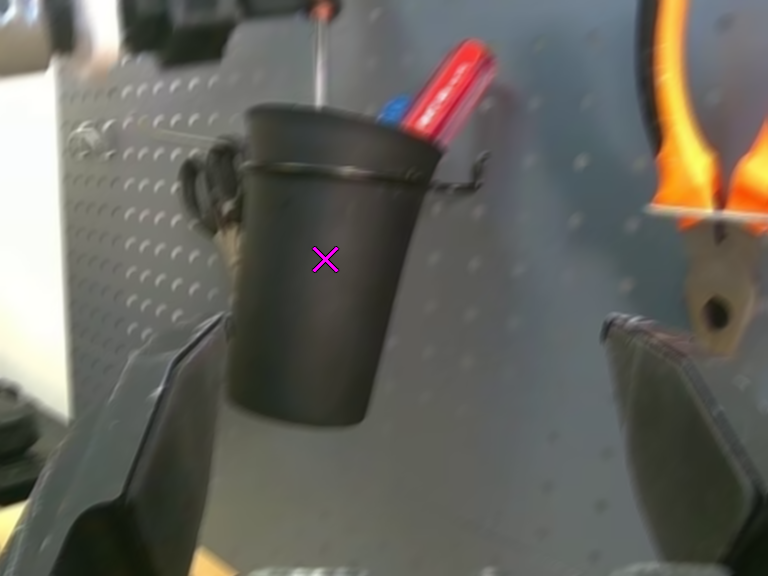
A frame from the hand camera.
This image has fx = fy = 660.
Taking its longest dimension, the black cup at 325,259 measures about 11.9 cm.
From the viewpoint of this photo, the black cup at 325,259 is 24.7 cm away.
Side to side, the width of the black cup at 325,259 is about 6.5 cm.
